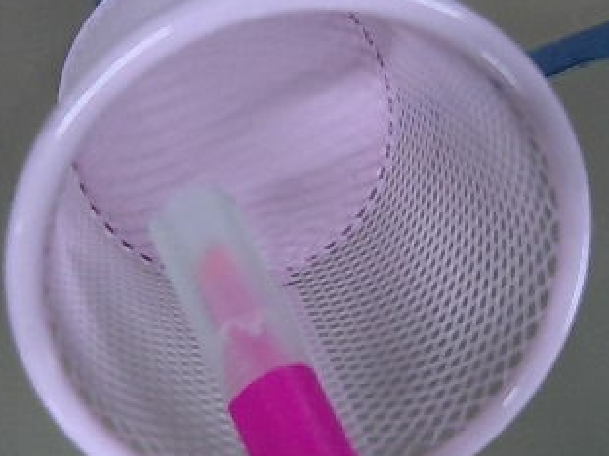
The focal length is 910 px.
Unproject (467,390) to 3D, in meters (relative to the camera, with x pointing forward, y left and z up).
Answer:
(0.161, -0.029, -0.029)

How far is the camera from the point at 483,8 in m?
0.230

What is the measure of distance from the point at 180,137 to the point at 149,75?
16 mm

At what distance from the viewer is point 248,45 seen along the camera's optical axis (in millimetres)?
216

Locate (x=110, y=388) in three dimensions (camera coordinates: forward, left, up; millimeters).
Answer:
(153, 32, -27)

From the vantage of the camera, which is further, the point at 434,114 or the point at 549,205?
the point at 434,114

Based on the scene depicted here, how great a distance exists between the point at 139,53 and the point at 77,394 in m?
0.052

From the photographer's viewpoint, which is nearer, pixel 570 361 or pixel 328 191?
pixel 328 191

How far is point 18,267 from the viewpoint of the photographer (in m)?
0.128

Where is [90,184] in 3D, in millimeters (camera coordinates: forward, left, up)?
(218, 49, 10)

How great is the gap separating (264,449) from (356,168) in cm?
10.4

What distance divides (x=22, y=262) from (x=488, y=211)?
8.5cm

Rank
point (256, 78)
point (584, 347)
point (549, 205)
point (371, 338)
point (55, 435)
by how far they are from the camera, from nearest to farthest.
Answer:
point (549, 205) → point (371, 338) → point (256, 78) → point (55, 435) → point (584, 347)

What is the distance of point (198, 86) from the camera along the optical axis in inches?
8.54

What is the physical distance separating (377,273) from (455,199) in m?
0.031

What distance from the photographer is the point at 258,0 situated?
0.397 ft

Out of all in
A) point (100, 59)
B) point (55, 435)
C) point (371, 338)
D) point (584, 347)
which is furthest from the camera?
point (584, 347)

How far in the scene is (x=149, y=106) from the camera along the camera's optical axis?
0.707 feet

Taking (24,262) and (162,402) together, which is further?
(162,402)

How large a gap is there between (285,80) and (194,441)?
96 mm

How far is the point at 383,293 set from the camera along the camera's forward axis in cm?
20.0

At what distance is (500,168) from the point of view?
0.162m

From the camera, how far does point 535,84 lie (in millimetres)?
133
